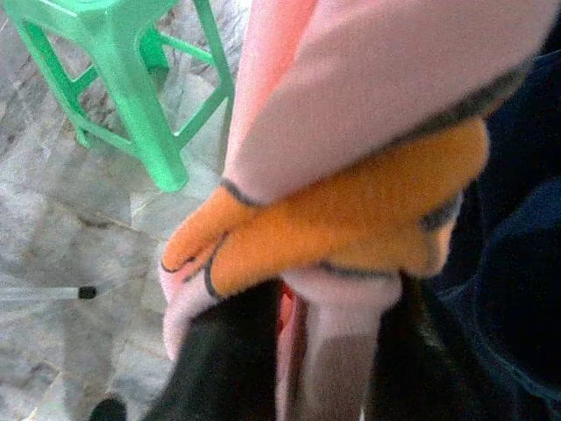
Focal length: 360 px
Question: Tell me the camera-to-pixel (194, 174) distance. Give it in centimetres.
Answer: The camera is 82.4 cm from pixel (194, 174).

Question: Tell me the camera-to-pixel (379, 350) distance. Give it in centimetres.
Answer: The camera is 6.2 cm from pixel (379, 350).

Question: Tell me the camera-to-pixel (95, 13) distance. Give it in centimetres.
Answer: The camera is 47.9 cm from pixel (95, 13).

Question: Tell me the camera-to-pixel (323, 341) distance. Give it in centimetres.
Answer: The camera is 5.9 cm from pixel (323, 341).

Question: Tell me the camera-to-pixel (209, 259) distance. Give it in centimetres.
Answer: The camera is 6.3 cm from pixel (209, 259).

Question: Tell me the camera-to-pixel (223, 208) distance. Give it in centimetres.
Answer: The camera is 5.9 cm from pixel (223, 208).

